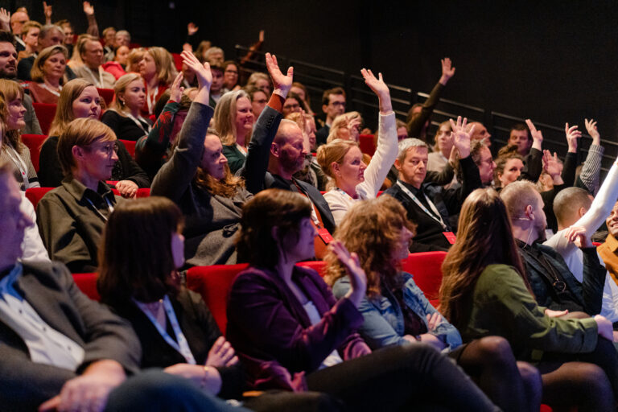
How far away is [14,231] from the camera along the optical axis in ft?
5.03

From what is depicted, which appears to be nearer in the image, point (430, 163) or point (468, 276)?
point (468, 276)

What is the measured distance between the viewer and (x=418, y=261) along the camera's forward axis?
8.55 feet

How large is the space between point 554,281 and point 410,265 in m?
0.56

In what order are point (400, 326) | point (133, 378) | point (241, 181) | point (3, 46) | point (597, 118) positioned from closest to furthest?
1. point (133, 378)
2. point (400, 326)
3. point (241, 181)
4. point (3, 46)
5. point (597, 118)

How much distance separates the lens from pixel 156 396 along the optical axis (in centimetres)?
127

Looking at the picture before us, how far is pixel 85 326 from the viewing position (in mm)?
1598

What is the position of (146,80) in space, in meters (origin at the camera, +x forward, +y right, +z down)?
(4.97, -1.19, -0.92)

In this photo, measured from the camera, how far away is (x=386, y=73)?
26.4 ft

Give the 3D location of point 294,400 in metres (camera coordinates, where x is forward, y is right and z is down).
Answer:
(1.54, -0.03, 0.44)

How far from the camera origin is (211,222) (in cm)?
245

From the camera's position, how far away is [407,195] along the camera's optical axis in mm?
3611

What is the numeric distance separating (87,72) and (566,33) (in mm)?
4417

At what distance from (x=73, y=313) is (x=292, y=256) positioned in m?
0.59

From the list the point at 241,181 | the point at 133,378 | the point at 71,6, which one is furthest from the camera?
the point at 71,6

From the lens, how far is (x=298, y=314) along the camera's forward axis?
1.82 metres

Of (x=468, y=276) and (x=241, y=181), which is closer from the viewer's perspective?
(x=468, y=276)

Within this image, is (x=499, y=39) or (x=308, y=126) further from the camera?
(x=499, y=39)

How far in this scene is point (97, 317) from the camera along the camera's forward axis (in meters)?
1.59

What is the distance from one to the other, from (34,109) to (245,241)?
2.50m

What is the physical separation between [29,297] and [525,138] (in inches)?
179

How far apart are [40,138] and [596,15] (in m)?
5.14

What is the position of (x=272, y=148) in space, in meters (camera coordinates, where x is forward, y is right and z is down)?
(3.03, -0.16, -0.26)
